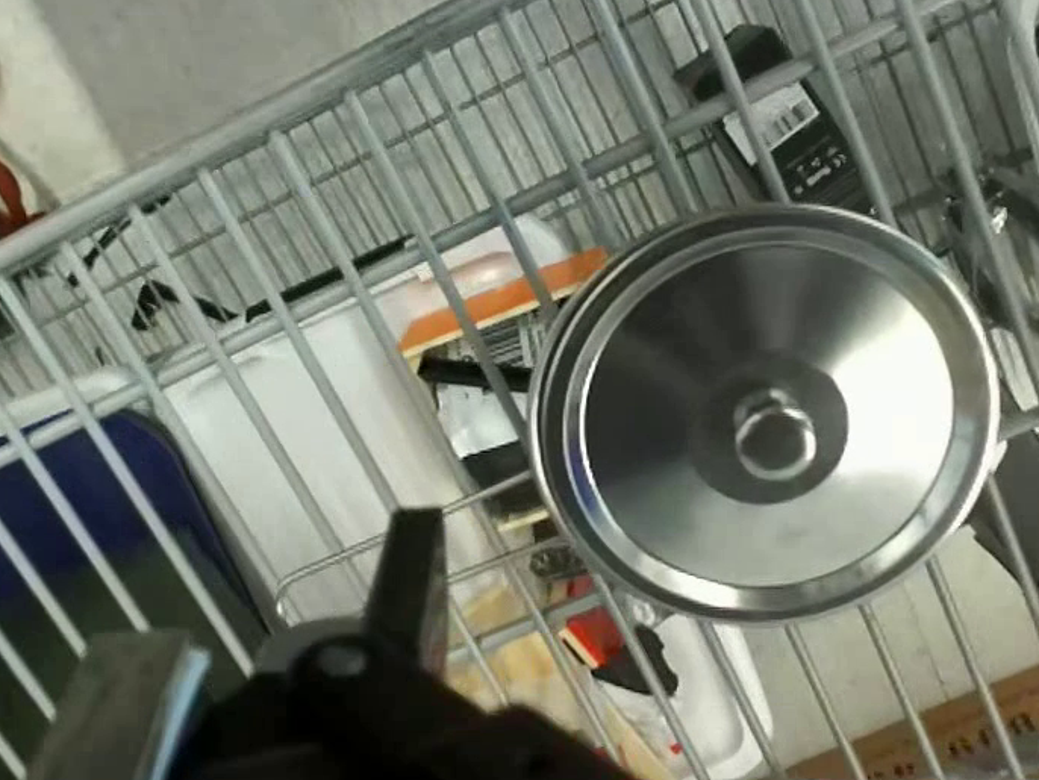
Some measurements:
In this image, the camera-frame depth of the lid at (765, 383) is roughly 25.5 centimetres.
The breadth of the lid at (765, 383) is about 10.4 centimetres.
